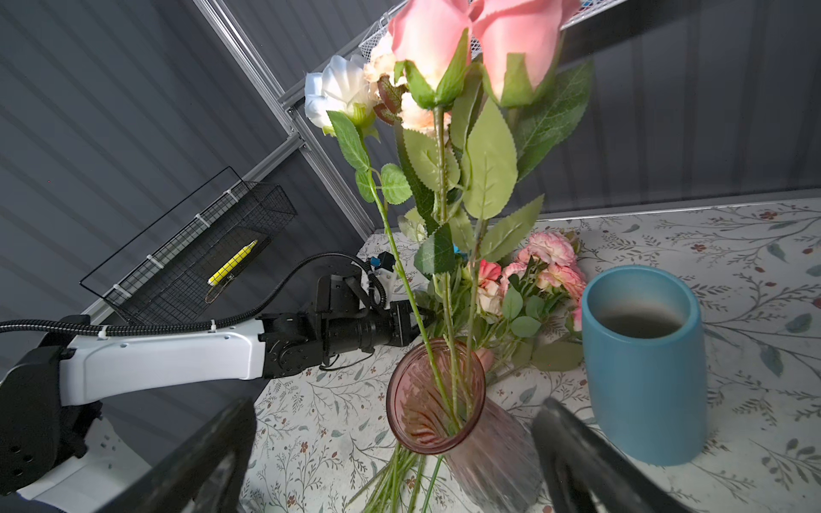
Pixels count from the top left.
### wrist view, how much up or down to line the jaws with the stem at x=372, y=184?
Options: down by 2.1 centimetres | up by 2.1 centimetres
up by 2.1 centimetres

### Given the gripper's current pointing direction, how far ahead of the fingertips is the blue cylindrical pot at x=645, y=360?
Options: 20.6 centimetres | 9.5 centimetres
9.5 centimetres

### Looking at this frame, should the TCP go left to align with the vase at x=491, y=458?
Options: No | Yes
No

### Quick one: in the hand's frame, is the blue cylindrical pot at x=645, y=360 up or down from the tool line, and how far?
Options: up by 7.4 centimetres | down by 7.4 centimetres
down by 7.4 centimetres

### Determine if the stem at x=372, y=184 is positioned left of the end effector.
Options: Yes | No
Yes

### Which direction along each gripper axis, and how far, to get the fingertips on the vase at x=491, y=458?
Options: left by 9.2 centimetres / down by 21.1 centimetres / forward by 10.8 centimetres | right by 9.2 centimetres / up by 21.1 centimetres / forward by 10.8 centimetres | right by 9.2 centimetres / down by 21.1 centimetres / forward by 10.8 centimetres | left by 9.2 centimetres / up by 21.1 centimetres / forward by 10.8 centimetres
right by 9.2 centimetres / down by 21.1 centimetres / forward by 10.8 centimetres

